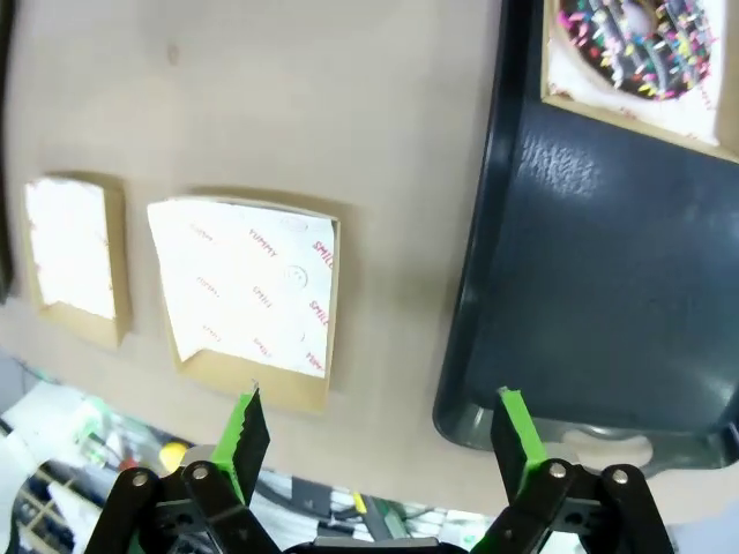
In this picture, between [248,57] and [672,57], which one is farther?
[248,57]

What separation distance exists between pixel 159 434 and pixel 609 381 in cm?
63.8

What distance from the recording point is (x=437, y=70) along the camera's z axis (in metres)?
0.220

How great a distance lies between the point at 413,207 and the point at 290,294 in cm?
10.8

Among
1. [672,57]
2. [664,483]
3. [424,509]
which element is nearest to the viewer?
[672,57]

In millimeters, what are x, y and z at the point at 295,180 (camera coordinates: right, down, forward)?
(-49, -69, 262)

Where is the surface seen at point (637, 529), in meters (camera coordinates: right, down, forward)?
(0.057, 0.051, 0.065)

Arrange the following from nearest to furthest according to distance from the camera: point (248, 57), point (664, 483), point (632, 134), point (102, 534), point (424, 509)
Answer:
point (102, 534) < point (632, 134) < point (248, 57) < point (664, 483) < point (424, 509)

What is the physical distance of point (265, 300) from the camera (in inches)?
11.78

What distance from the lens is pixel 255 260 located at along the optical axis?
288mm

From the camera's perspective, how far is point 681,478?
0.280m

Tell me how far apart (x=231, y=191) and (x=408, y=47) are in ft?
0.494

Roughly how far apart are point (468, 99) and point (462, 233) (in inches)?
3.21

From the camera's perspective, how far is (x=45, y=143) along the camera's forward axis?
0.298 meters

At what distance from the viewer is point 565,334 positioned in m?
0.254

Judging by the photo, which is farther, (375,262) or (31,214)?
(31,214)

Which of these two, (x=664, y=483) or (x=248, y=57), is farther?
(x=664, y=483)

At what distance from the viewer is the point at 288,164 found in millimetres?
259

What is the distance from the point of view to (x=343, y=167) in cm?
25.2

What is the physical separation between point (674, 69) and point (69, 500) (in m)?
1.243

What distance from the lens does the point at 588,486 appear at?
86 millimetres

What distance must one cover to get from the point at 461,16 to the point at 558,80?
0.072 meters

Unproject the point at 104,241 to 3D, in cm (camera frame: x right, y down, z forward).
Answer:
(-22.0, -3.8, 29.6)
